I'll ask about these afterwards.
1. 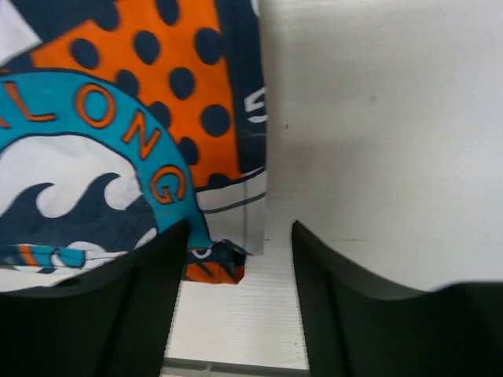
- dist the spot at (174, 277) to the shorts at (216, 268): 0.037 meters
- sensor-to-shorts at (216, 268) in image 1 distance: 0.159 meters
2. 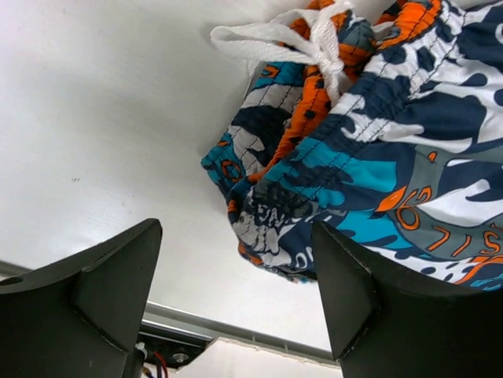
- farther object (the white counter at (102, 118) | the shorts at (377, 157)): the white counter
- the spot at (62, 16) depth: 0.157 meters
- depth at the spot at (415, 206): 0.188 meters
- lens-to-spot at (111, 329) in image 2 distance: 0.098 meters
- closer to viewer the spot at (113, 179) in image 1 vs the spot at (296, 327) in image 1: the spot at (113, 179) in image 1
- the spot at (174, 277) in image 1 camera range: 0.125 meters
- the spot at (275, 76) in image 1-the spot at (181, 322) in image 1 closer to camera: the spot at (275, 76) in image 1
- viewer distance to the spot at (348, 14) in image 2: 0.151 meters
